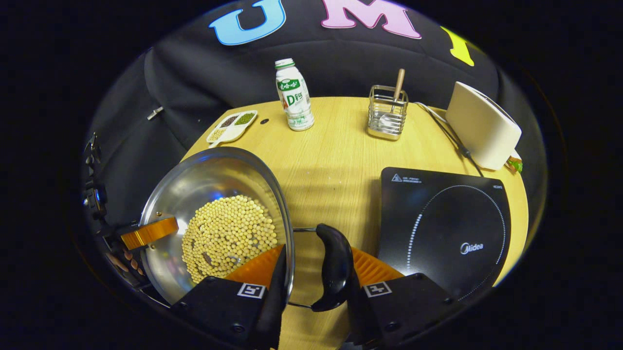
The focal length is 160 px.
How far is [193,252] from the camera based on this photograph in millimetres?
159

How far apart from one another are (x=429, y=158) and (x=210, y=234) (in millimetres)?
427

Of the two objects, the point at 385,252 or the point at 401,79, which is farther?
the point at 401,79

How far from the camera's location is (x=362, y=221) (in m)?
0.21

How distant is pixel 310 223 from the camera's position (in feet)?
0.73

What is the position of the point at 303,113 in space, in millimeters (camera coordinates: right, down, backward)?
(-21, -172, -329)

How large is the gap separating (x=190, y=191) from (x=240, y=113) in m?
0.41

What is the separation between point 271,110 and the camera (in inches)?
19.67

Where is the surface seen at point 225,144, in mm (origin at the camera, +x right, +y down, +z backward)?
(-254, -115, -391)

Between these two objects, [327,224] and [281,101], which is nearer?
[327,224]

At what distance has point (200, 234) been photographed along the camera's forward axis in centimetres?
17.8

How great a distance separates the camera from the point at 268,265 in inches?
3.59

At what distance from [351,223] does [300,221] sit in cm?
7.7

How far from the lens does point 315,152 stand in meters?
0.32

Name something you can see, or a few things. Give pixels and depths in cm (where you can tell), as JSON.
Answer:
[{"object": "flat black glass induction cooktop", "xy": [443, 228]}, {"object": "light wooden table", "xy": [330, 160], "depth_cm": 29.7}, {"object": "wire utensil holder", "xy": [386, 113]}, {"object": "pot", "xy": [210, 179], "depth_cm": 19.6}, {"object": "green cap", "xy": [284, 63], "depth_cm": 22.9}]

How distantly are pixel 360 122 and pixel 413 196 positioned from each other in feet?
0.88

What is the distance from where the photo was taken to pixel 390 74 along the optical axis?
1.400 feet

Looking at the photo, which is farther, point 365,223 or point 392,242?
point 365,223
